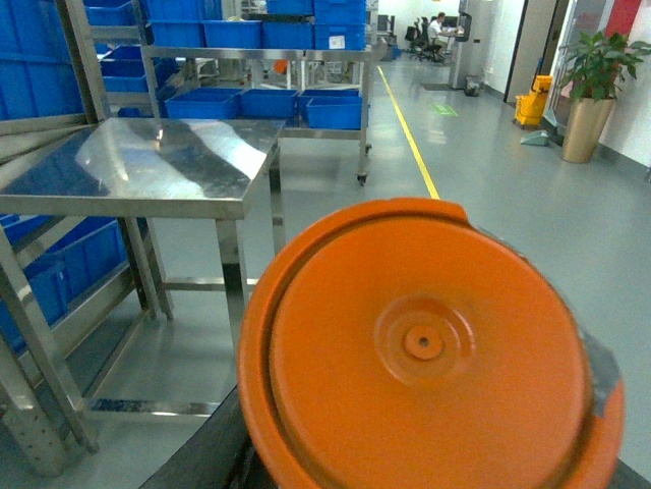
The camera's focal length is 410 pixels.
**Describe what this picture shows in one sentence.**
A round orange object fills the foreground of a large indoor workspace with a metal table, shelves of blue bins, a yellow floor line, a potted plant and a person seated in the background.

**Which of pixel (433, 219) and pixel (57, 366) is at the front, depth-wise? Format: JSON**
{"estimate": "pixel (433, 219)"}

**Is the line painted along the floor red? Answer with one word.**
No

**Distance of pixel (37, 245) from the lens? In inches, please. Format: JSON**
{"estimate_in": 34.7}

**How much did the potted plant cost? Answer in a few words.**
Can't tell from the photo.

